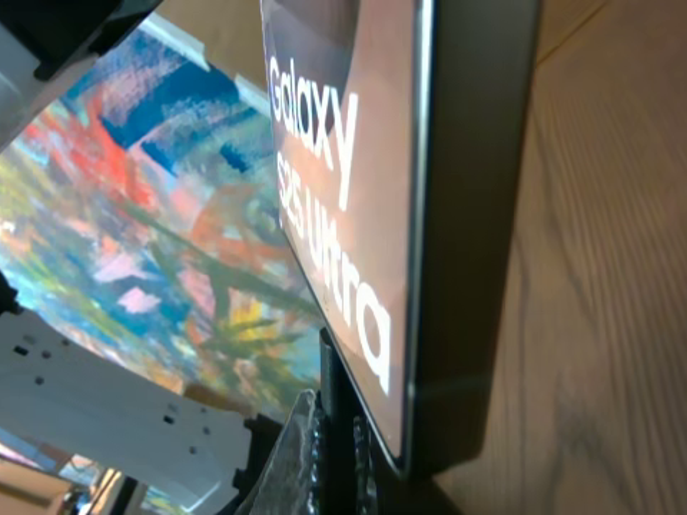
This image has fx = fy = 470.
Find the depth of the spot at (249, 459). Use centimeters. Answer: ~34.2 centimeters
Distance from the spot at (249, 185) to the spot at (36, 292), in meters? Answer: ~0.892 meters
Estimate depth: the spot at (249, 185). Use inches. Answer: ~36.0 inches
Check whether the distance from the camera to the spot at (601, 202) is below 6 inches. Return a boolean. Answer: false
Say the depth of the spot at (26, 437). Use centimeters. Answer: ~27.9 centimeters
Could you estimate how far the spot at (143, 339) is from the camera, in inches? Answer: ~56.9 inches
